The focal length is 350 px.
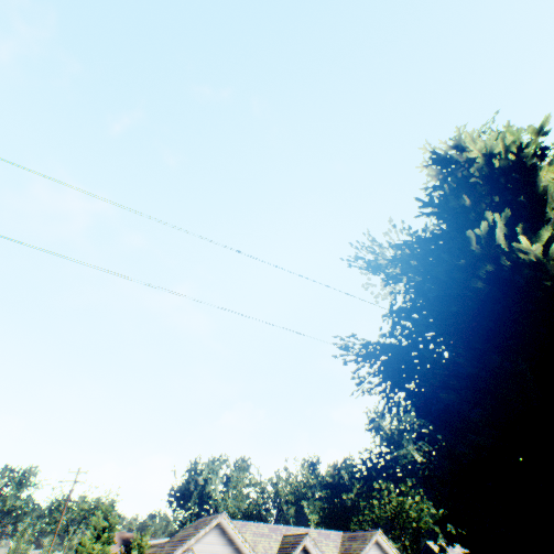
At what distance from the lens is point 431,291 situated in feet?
14.3

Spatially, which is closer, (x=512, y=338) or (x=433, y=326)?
(x=512, y=338)

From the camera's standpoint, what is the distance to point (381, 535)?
103ft

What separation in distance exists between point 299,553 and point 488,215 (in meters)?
33.3

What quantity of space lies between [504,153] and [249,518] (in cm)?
8796

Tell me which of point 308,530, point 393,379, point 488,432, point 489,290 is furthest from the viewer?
point 308,530

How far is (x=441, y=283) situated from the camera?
431 centimetres

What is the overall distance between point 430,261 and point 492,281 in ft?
7.07

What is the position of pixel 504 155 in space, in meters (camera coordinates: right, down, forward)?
(3.11, -1.64, 4.85)

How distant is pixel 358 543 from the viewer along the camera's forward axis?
3128cm

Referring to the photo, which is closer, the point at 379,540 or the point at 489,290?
the point at 489,290

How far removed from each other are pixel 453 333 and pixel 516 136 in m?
2.89

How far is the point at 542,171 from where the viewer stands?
14.7ft

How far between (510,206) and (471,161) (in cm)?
120

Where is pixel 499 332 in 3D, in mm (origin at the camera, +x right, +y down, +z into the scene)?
(2510, 630, 3970)

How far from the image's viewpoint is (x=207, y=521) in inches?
1052

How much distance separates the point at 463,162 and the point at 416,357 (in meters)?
4.40

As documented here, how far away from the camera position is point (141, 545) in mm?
45510

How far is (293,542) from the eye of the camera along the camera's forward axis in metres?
28.8

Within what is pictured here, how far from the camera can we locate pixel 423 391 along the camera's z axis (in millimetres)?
9269

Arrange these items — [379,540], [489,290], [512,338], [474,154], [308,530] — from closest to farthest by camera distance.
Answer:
[489,290] → [512,338] → [474,154] → [379,540] → [308,530]

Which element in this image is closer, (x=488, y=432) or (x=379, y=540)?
(x=488, y=432)

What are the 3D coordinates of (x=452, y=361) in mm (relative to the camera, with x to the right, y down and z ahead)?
(2410, 1180, 4837)
